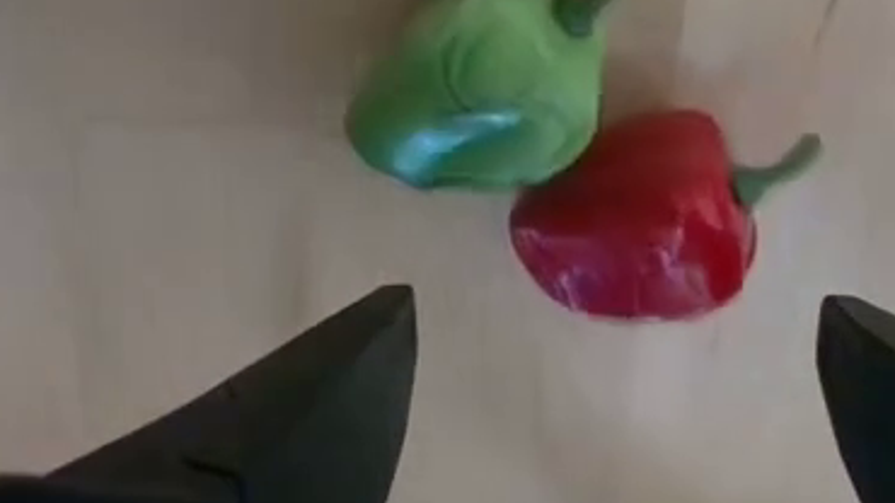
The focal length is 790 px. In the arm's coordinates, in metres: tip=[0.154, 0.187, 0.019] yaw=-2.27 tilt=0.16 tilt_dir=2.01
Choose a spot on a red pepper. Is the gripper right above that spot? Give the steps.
Red pepper: at (644, 218)
Going straight down, the gripper lands at: (628, 295)
Offset right in the picture ≈ 0.002 m
Offset up in the picture ≈ 0.012 m
Picture right, in the arm's axes = (cos(yaw), sin(yaw)) = (cos(-2.27), sin(-2.27)) = (-0.644, -0.765)
Picture up, in the arm's axes = (-sin(yaw), cos(yaw)) = (0.765, -0.644)
Move = offset right · picture right + offset up · picture up = 0.002 · (-0.644, -0.765) + 0.012 · (0.765, -0.644) = (0.008, -0.009) m
New position = tip + move = (0.154, 0.187) + (0.008, -0.009) = (0.162, 0.178) m
Distance to move = √(0.008² + (-0.009)²) = 0.012 m
Lined up (within 0.02 m)? 0.012 < 0.02, so yes
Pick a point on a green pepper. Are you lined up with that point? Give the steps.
Green pepper: at (480, 73)
Going straight down, the gripper lands at: (628, 295)
Offset right in the picture ≈ -0.020 m
Offset up in the picture ≈ 0.034 m
Picture right, in the arm's axes = (cos(yaw), sin(yaw)) = (cos(-2.27), sin(-2.27)) = (-0.644, -0.765)
Picture up, in the arm's axes = (-sin(yaw), cos(yaw)) = (0.765, -0.644)
Move = offset right · picture right + offset up · picture up = -0.020 · (-0.644, -0.765) + 0.034 · (0.765, -0.644) = (0.039, -0.007) m
New position = tip + move = (0.154, 0.187) + (0.039, -0.007) = (0.193, 0.180) m
Distance to move = √(0.039² + (-0.007)²) = 0.040 m
Lined up (within 0.02 m)? 0.040 ≥ 0.02, so no
